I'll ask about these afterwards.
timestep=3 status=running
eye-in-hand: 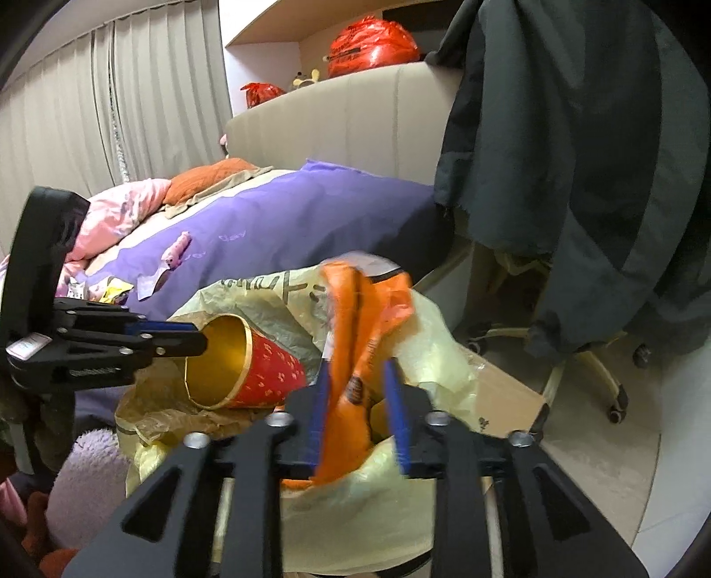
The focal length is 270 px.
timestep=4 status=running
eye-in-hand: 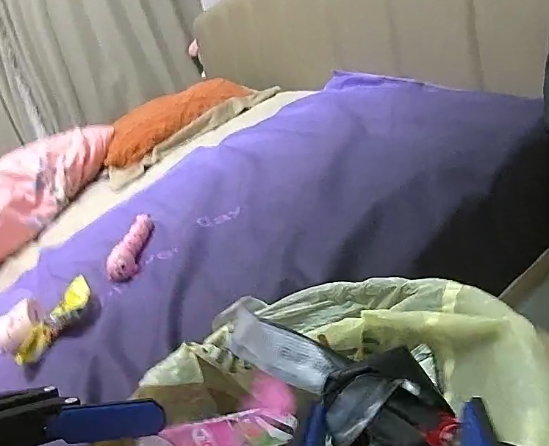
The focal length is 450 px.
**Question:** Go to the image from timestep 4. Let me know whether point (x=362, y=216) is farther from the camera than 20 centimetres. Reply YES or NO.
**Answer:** YES.

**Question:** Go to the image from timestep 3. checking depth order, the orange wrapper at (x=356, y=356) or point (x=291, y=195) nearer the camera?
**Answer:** orange wrapper at (x=356, y=356)

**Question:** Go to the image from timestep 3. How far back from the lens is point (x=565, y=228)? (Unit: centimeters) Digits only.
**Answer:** 26.5

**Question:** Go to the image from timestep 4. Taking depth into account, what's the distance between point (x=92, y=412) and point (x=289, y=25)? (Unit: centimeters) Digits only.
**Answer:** 106.2

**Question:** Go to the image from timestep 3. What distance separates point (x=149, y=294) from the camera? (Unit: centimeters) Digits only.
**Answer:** 35.2

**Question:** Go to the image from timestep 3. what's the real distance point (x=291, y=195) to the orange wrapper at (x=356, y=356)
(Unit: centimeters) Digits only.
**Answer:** 59.4

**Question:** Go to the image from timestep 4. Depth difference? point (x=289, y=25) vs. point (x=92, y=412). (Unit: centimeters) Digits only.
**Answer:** 88.3

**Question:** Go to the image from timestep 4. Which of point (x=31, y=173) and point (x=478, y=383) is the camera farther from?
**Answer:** point (x=31, y=173)

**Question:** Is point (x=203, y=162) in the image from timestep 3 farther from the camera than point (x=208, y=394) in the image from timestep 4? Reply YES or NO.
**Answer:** YES.

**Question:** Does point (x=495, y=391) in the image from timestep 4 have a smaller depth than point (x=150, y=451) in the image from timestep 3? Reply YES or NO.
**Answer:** NO.

